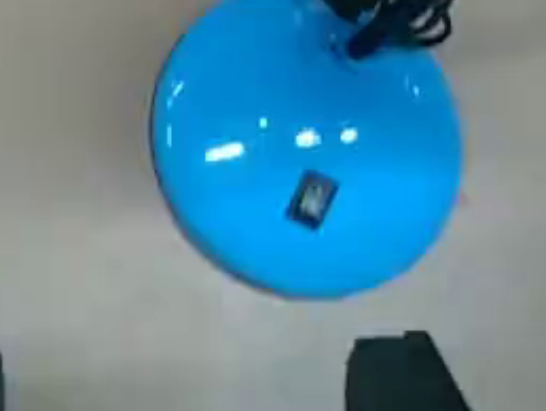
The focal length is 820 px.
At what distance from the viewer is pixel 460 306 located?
1.220ft

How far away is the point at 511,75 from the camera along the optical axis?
0.401 metres

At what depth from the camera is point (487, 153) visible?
0.389m

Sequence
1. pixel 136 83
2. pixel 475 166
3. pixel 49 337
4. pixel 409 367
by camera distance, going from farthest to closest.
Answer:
pixel 475 166 > pixel 136 83 > pixel 49 337 > pixel 409 367

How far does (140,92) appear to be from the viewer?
0.340 m

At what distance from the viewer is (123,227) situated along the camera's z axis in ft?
1.080

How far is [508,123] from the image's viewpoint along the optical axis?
39.6 cm

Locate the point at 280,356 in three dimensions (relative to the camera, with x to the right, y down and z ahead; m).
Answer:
(0.002, 0.060, 0.342)

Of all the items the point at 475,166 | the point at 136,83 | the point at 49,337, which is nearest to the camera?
the point at 49,337

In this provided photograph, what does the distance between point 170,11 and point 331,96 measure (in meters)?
0.080

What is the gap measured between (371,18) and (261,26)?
0.050m

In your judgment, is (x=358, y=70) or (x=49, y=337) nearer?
(x=49, y=337)

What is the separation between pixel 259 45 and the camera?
0.347 m

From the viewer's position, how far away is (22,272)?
314 mm

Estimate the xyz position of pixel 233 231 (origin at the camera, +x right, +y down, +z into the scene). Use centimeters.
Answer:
(-1.6, 1.0, 33.3)

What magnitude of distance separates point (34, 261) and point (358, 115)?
15.0cm

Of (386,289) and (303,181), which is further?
(386,289)

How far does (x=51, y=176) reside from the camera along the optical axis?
1.061ft

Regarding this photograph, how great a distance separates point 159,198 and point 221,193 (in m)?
0.025

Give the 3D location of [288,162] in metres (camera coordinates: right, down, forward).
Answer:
(0.006, -0.019, 0.351)

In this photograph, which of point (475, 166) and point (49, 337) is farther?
point (475, 166)

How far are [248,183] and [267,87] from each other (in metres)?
0.042
